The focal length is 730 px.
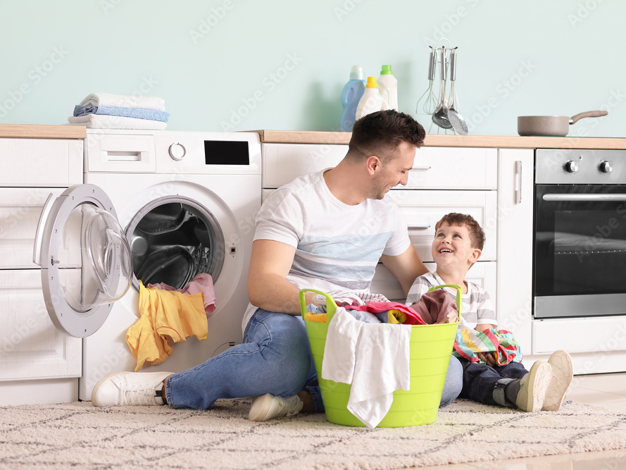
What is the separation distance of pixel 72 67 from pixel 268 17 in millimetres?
803

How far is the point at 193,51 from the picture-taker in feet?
9.44

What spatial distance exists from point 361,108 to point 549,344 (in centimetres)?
112

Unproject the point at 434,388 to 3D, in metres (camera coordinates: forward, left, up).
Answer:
(1.90, -0.32, -0.40)

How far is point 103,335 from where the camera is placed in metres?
2.27

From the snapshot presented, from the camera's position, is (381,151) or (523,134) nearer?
(381,151)

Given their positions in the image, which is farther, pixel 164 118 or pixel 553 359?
pixel 164 118

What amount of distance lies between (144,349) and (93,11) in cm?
133

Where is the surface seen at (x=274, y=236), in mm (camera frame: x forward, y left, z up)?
(2149, 113, -4)

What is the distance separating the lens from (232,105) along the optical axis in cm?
293

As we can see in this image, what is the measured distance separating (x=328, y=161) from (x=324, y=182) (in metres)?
0.25

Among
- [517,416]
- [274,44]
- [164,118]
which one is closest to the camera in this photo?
[517,416]

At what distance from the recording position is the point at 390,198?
2.42 meters

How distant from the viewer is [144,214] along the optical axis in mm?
2326

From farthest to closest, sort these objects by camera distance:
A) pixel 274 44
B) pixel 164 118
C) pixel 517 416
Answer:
pixel 274 44, pixel 164 118, pixel 517 416

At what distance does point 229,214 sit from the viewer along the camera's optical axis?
2408 mm

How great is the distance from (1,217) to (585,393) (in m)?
1.96

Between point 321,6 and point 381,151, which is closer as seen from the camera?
point 381,151

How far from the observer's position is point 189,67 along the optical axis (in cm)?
287

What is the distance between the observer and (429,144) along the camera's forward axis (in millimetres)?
2569

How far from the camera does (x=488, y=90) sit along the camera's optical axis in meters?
3.27

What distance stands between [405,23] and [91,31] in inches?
51.7

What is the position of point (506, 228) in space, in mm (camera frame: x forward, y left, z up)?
(2673, -710, 23)
